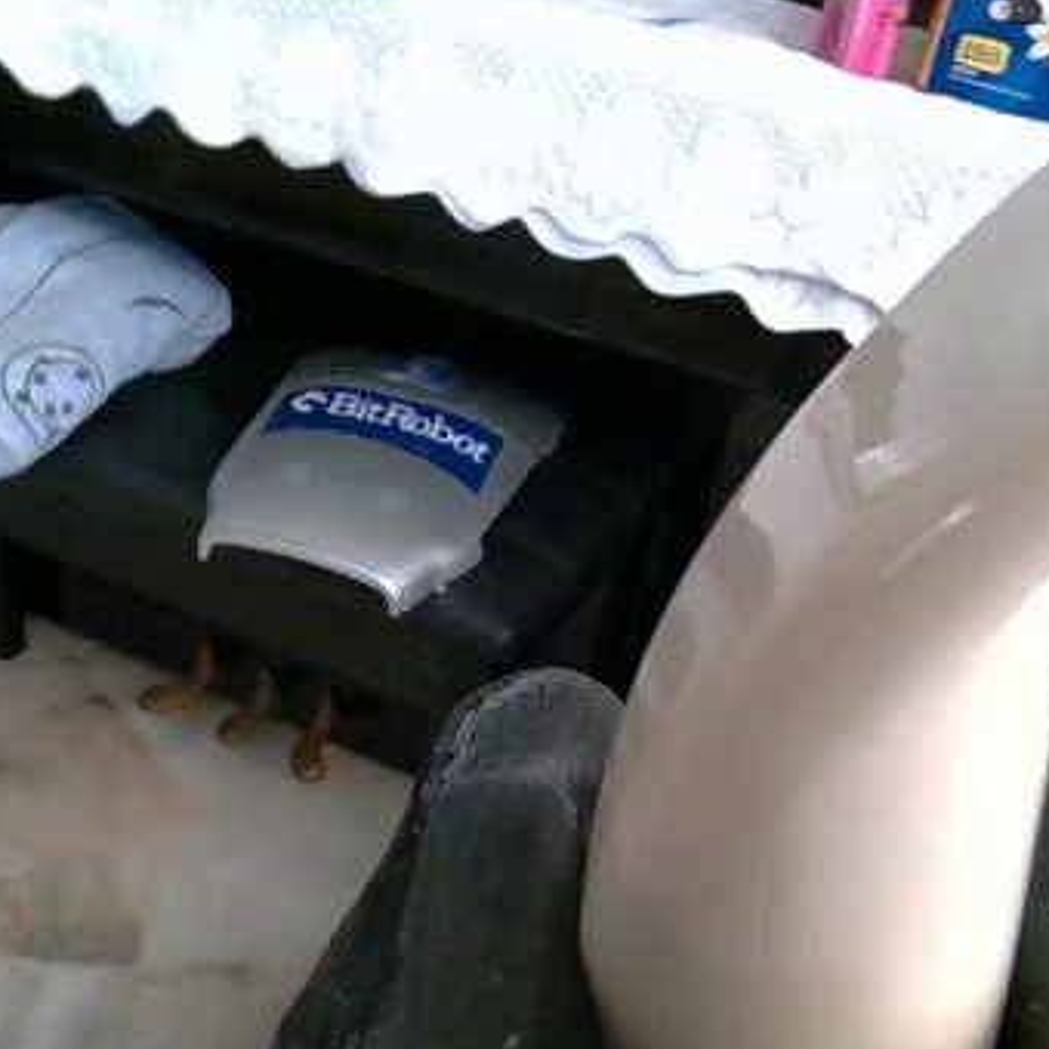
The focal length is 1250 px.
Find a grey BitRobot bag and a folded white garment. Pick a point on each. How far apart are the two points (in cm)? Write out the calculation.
Grey BitRobot bag: at (390, 464), depth ≈ 75.1 cm
Folded white garment: at (35, 325), depth ≈ 78.5 cm
Gap in the image plane ≈ 24.6 cm
Depth gap = 78.5 - 75.1 = 3.4 cm
Straight-line distance = √(gap in the image plane² + depth gap²) = √(24.6² + 3.4²) = 24.8 cm
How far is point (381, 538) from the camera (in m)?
0.708
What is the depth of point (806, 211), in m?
0.596
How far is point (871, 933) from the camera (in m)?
0.057
